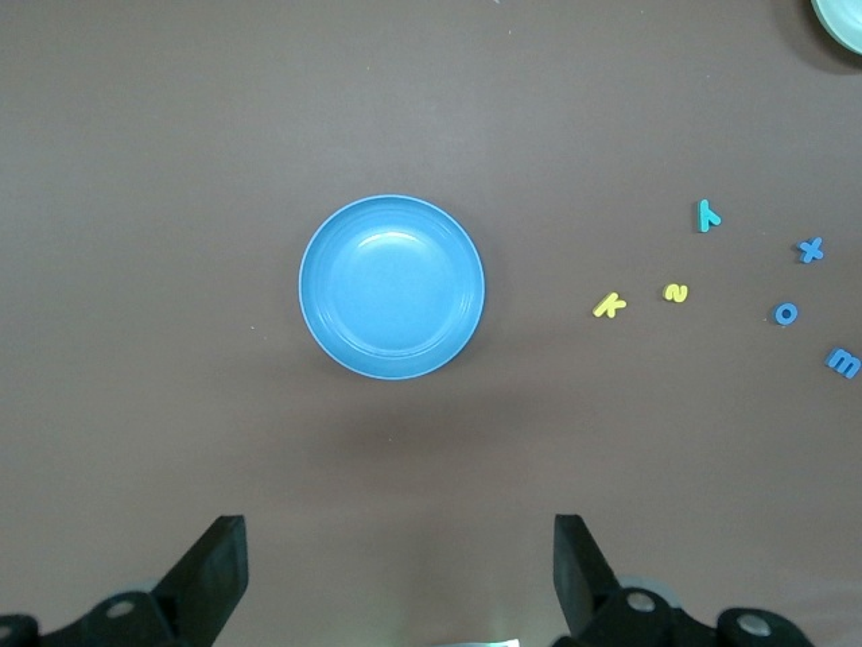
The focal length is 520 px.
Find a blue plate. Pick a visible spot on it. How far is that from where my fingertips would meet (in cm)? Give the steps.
Where the fingertips would meet: pixel (402, 526), depth: about 16.4 cm
Blue plate: pixel (391, 272), depth: about 56.9 cm
Forward = object depth - fingertip depth = 56.9 - 16.4 = 40.5 cm
Right of the fingertips: about -3.7 cm
Down from the fingertips: about -12.4 cm
Straight-line distance = sqrt(forward^2 + right^2 + down^2) = sqrt(40.5^2 + (-3.7)^2 + (-12.4)^2) = 42.5 cm
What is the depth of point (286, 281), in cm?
57.5
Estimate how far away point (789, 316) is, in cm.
59.5
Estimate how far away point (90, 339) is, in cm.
58.2
